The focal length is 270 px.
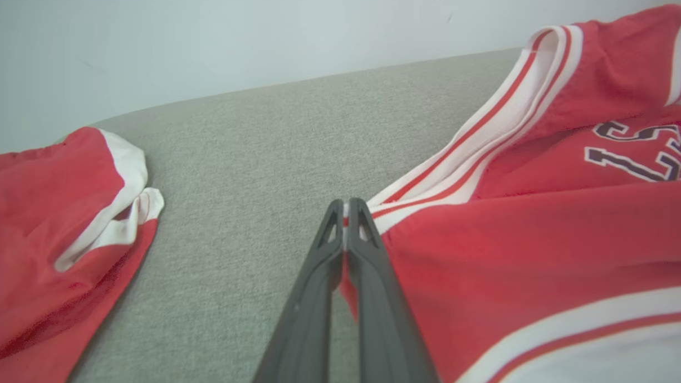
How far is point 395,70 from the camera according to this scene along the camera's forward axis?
0.31 metres

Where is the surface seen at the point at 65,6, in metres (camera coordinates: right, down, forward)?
(-0.390, -0.263, 0.362)

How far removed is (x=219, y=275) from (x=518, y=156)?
0.659ft

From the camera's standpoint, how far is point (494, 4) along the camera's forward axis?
45.0 cm

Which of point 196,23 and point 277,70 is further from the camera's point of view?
point 277,70

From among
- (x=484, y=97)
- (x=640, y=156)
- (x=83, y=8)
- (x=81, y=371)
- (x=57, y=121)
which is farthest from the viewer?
(x=57, y=121)

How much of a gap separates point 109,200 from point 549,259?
0.27 m

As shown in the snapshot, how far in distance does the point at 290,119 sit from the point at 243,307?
171 millimetres

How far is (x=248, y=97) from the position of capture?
0.990 ft

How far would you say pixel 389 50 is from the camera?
1.565 ft

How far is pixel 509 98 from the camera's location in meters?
0.17

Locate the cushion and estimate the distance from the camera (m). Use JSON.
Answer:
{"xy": [253, 155], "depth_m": 0.221}

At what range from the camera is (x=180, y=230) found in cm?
17.7

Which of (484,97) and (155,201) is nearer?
(155,201)

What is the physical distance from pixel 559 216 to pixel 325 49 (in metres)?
0.44

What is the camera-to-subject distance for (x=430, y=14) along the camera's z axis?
0.45 meters

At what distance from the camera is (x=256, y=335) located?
13.0 cm

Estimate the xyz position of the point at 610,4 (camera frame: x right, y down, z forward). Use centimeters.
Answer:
(50.1, -34.9, 46.9)
